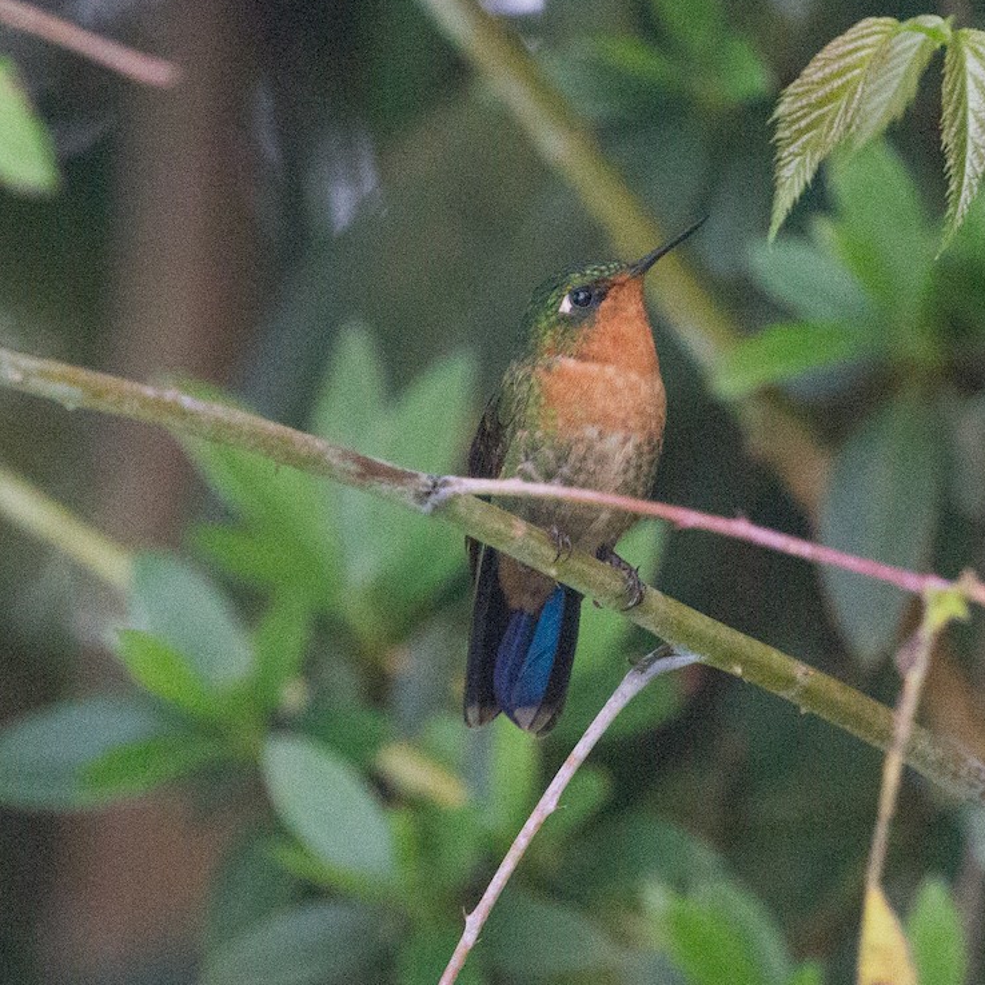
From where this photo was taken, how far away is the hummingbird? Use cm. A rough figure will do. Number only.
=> 53
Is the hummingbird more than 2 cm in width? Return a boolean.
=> True
